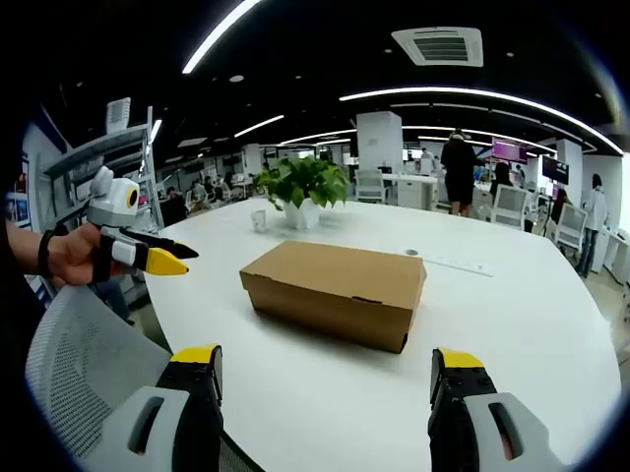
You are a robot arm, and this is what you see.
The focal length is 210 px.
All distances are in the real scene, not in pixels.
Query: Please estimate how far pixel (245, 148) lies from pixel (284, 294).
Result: about 6.4 meters
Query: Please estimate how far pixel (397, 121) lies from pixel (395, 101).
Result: about 0.8 meters
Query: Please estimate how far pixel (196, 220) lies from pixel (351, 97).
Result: about 4.1 meters
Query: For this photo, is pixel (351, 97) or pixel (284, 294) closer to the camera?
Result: pixel (284, 294)
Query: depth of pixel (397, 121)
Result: about 4.8 meters
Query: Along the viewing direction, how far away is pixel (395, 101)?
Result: about 4.0 meters
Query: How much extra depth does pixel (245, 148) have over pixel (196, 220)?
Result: about 4.1 meters
